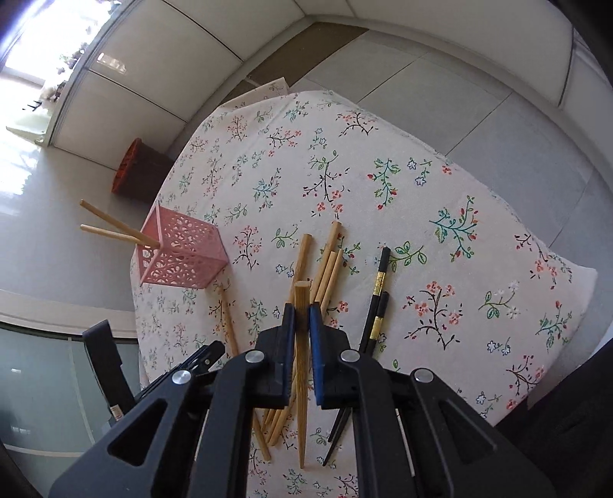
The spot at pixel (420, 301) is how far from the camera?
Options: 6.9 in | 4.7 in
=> 6.9 in
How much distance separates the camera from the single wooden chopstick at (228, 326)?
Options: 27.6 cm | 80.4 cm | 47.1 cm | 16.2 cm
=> 27.6 cm
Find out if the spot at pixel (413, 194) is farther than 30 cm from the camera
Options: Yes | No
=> No
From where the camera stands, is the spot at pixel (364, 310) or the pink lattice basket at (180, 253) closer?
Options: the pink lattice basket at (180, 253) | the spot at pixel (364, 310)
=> the spot at pixel (364, 310)
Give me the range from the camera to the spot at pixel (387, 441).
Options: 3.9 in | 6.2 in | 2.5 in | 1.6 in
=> 1.6 in
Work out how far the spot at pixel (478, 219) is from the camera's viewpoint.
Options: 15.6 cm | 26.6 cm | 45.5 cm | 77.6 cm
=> 15.6 cm
